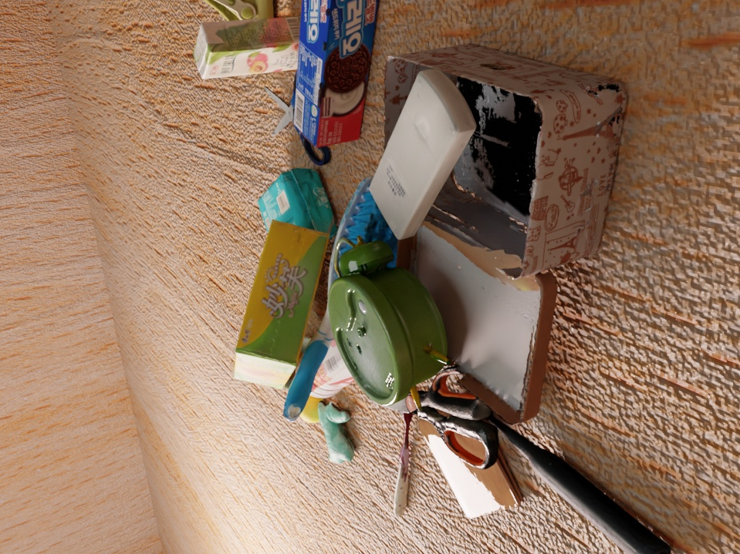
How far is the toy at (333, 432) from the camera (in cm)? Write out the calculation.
Opposite edges: (331, 402), (339, 463)
True size across the line of sight ≈ 8.5 cm
Size in the image = √((339 - 331)² + (463 - 402)²) = 62 px
Focal length ≈ 710 px
Depth = focal length · true size / size in the image = 710 · 8.5 / 62 = 97.3 cm
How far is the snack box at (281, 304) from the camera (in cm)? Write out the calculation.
Opposite edges: (298, 226), (258, 384)
True size across the line of sight ≈ 19.6 cm
Size in the image = √((298 - 258)² + (384 - 226)²) = 163 px
Depth = focal length · true size / size in the image = 710 · 19.6 / 163 = 85.4 cm
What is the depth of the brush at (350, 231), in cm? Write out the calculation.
Opposite edges: (370, 178), (290, 420)
True size across the line of sight ≈ 27.1 cm
Size in the image = √((370 - 290)² + (420 - 178)²) = 255 px
Depth = focal length · true size / size in the image = 710 · 27.1 / 255 = 75.5 cm
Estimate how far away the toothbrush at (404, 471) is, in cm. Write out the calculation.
Opposite edges: (410, 413), (398, 516)
True size across the line of sight ≈ 12.3 cm
Size in the image = √((410 - 398)² + (516 - 413)²) = 104 px
Depth = focal length · true size / size in the image = 710 · 12.3 / 104 = 84.0 cm
